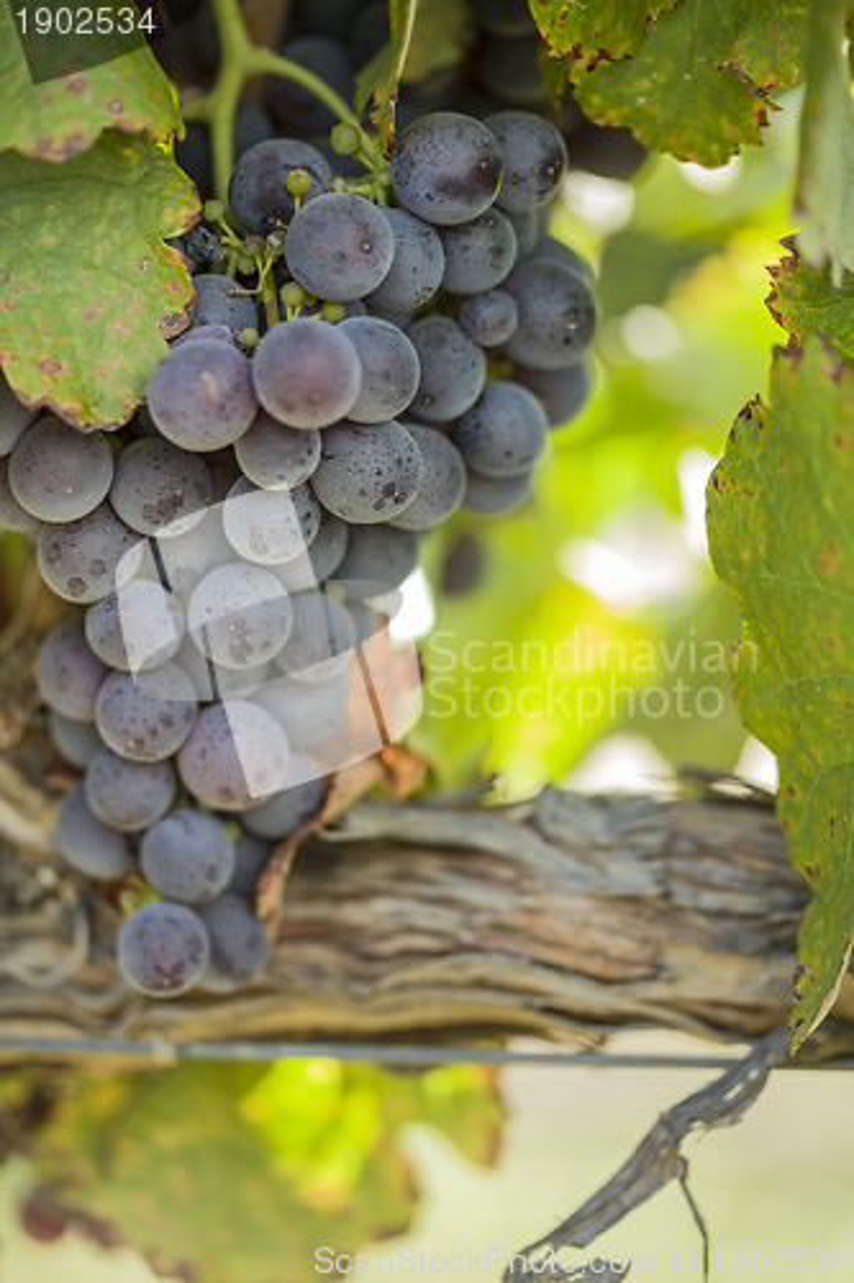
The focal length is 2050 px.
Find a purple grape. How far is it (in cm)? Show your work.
Location: (162, 950)
Endpoints: (157, 996), (165, 901)
Apparent size = sqrt((165 - 157)^2 + (996 - 901)^2) = 95 px
Physical size ≈ 1.2 cm
Distance from the camera = focal length * physical size / apparent size = 2050 * 1.2 / 95 = 25.9 cm
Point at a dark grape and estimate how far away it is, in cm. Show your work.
Location: (447, 168)
Endpoints: (444, 111), (450, 224)
Apparent size = sqrt((450 - 444)^2 + (224 - 111)^2) = 113 px
Physical size ≈ 1.4 cm
Distance from the camera = focal length * physical size / apparent size = 2050 * 1.4 / 113 = 25.4 cm
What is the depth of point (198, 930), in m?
0.27
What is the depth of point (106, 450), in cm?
24.7
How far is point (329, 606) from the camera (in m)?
0.26
